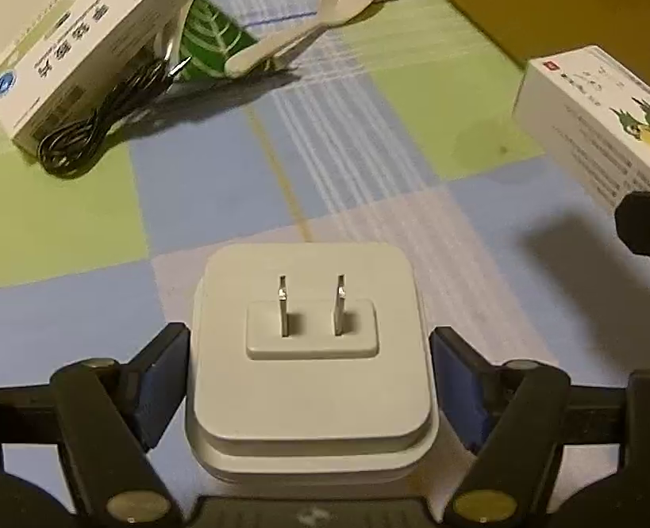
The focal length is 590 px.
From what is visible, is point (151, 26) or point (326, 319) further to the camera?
point (151, 26)

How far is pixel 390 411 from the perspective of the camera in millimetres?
127

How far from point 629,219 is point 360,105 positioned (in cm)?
20.0

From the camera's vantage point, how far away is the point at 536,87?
0.606ft

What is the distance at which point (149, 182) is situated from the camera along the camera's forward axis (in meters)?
0.29

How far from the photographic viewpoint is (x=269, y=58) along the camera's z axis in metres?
0.33

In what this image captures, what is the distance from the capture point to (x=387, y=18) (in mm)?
380

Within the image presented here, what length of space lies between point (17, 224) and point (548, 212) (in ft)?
0.87

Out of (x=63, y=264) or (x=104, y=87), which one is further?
(x=104, y=87)

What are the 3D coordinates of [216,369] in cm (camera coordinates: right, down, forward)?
(-2.4, 2.4, 13.2)

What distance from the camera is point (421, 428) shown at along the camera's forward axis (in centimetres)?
12.6

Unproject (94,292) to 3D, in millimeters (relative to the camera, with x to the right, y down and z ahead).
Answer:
(-101, 14, 247)

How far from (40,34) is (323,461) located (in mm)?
286

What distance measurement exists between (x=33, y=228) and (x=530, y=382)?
24.9 cm

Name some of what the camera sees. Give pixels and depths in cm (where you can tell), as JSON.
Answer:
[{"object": "black cable", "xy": [96, 128]}, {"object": "white medicine box", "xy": [88, 45], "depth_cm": 27.3}, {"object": "white spoon", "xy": [318, 21], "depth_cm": 36.3}, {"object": "white plug adapter", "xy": [310, 378], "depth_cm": 13.1}, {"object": "green leaf packet", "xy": [211, 37], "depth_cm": 31.5}]

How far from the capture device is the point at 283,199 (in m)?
0.28

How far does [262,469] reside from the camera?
12.7 cm

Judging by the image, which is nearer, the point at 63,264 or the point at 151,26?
the point at 63,264
